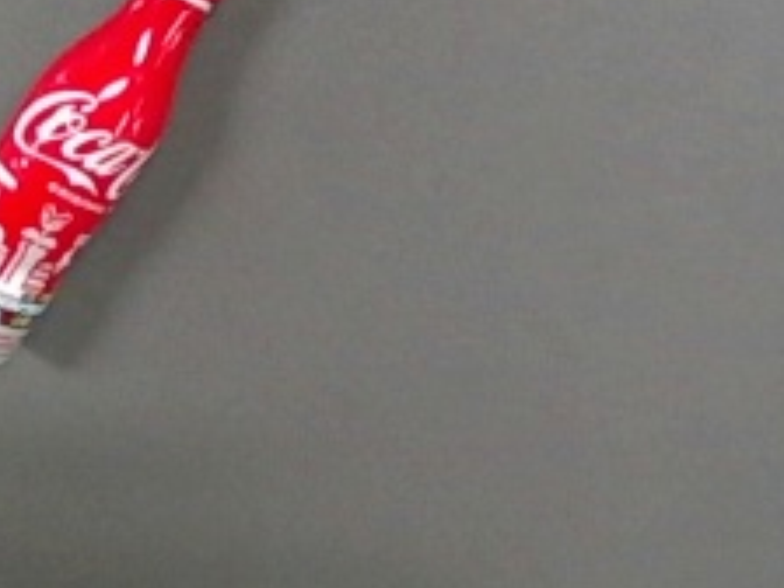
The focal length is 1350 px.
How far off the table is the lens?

About 561 millimeters.

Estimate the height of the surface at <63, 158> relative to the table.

About 52 millimeters.

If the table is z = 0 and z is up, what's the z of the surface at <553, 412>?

About 0 millimeters.

